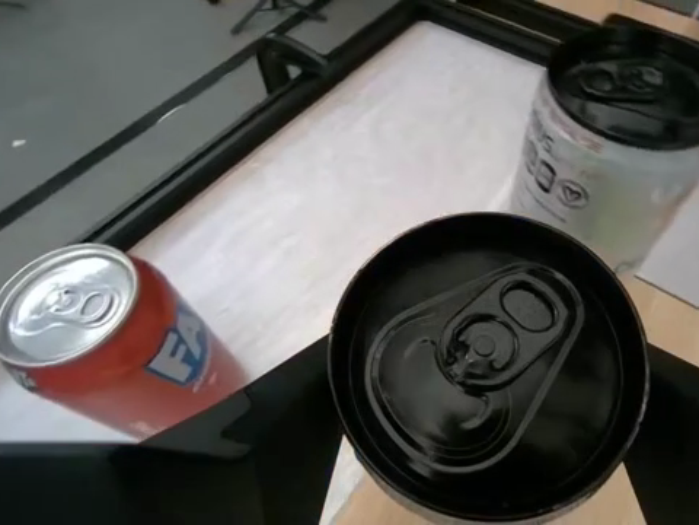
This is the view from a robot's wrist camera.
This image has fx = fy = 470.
**If the black-topped can @ 637,107's image x-coordinate (increasing rightward) were mistakenly reported using the red can @ 99,340's, would the value be too large or too small?
a: too small b: too large**
a

**If the red can @ 99,340 rolls and bumps the black-topped can @ 637,107, does the black-topped can @ 637,107 get pushed left or right as the camera sees it?
a: left b: right**
b

